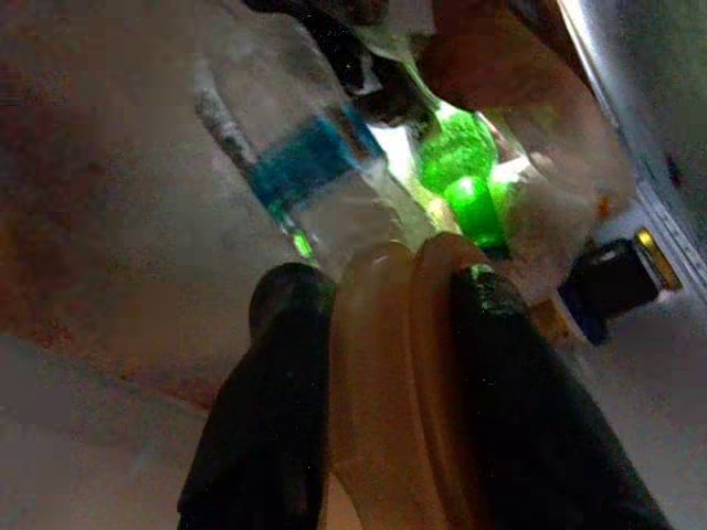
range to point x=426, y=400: 68 millimeters
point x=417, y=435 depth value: 66 millimeters
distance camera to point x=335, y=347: 78 millimeters
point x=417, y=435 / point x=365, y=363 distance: 14 millimeters
